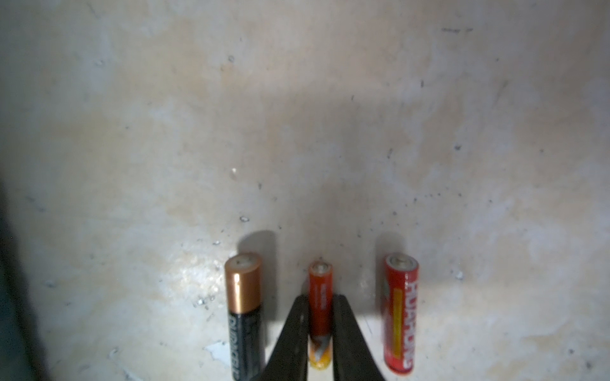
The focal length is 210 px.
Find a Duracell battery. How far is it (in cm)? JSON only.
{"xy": [242, 266], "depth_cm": 7.9}
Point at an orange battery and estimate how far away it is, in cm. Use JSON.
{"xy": [320, 269], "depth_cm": 8.6}
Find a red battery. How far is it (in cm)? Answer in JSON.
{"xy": [399, 300], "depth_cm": 8.4}
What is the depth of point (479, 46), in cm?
8.0
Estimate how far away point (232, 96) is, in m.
0.077
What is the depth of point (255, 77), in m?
0.076
